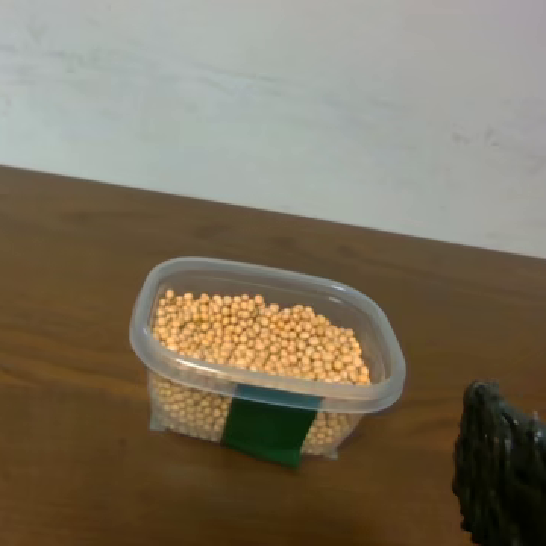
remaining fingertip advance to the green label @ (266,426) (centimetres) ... 14.5
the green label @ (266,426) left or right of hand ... right
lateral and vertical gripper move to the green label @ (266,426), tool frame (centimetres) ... 3.5 right; 12.5 down
